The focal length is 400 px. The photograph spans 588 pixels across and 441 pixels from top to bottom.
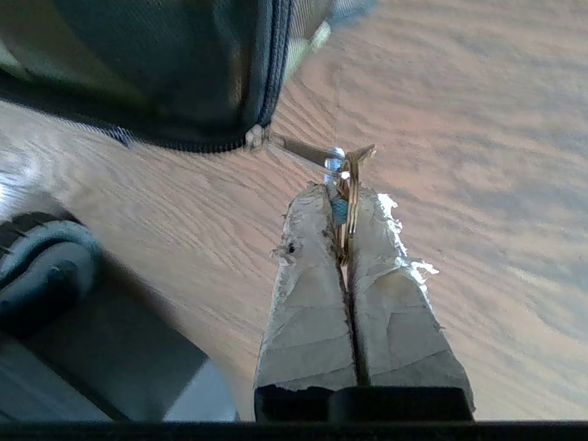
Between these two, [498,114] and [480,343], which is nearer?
[498,114]

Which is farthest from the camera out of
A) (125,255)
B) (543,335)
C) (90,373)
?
(125,255)

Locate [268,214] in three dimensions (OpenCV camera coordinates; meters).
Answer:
(-0.025, -0.006, 0.388)

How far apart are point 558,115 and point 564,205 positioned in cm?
6.6

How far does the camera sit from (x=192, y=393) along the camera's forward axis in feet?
1.63

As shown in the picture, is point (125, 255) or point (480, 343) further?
point (125, 255)

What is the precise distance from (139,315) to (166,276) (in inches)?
2.43

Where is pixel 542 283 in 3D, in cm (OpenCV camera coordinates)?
(19.7, 5.0, 30.5)

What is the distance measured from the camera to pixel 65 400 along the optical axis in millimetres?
384

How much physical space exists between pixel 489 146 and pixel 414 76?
6.9 centimetres

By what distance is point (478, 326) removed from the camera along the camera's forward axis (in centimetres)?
36.2

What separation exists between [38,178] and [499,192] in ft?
1.80

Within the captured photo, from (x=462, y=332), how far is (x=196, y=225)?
299 millimetres

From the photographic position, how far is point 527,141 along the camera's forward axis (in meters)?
0.25

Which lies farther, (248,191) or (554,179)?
(248,191)

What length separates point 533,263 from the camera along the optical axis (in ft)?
0.98

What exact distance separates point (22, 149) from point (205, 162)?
0.941 ft

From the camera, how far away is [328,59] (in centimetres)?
27.0

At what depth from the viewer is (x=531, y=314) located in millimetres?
328

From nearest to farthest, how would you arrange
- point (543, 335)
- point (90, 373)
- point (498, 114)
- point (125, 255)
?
point (498, 114), point (543, 335), point (90, 373), point (125, 255)

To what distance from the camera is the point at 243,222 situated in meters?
0.41

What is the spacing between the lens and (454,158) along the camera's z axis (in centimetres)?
27.5

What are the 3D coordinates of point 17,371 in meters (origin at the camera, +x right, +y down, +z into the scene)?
(-0.258, 0.141, 0.370)
